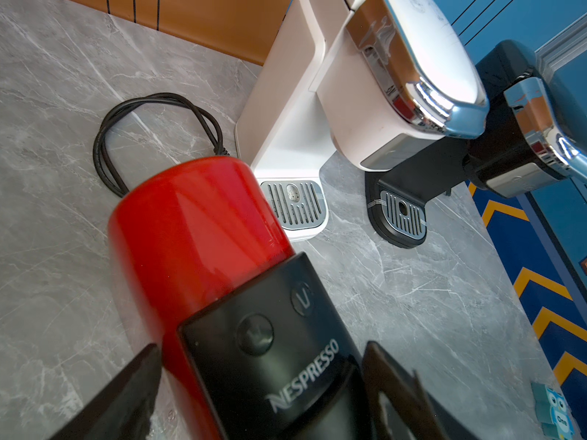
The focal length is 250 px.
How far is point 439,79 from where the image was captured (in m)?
0.17

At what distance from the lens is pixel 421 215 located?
0.48m

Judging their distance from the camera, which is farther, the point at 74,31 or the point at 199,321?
the point at 74,31

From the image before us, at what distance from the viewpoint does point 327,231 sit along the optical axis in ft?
1.28

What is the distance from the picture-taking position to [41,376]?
0.581 feet

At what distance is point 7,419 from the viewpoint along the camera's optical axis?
0.16 m

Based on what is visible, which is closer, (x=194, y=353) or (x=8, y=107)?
(x=194, y=353)

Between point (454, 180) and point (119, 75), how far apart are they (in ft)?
1.75

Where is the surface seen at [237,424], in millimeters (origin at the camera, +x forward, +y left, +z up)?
(76, 18, -60)

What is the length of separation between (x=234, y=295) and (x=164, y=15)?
49.4 centimetres

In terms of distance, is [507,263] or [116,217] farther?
[507,263]

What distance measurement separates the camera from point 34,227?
0.21m

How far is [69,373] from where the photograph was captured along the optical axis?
0.19 m

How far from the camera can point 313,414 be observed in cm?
8.1

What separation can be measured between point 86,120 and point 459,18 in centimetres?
66.5

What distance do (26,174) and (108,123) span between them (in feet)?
0.31

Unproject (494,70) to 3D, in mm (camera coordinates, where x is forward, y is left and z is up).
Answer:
(343, -250, 177)
